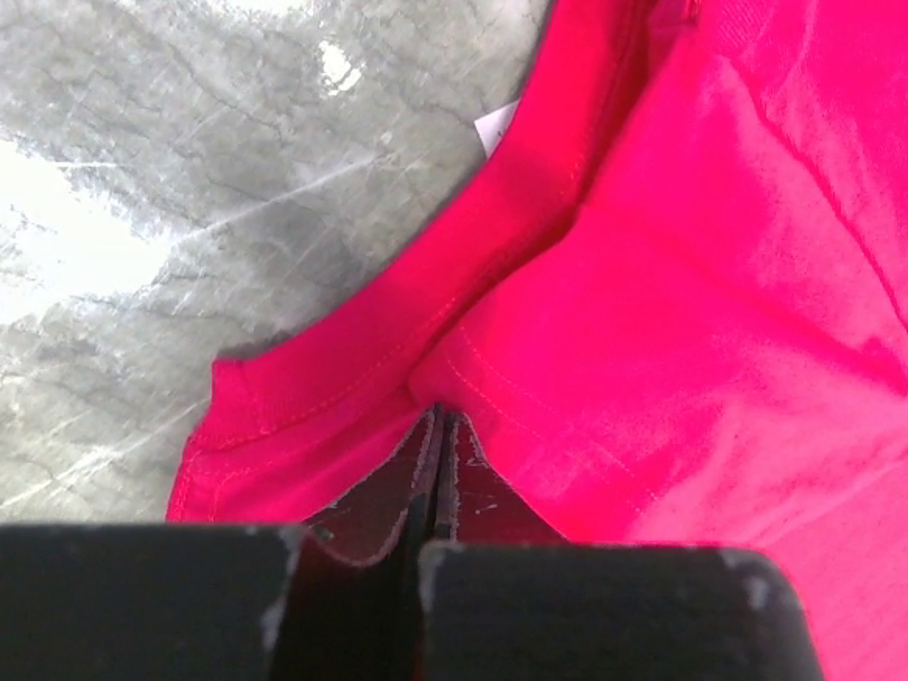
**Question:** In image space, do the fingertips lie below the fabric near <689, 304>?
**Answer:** yes

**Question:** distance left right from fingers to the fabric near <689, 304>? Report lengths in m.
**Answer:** right: 0.065 m

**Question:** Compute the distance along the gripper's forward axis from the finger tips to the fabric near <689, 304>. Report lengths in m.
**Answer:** 0.035 m

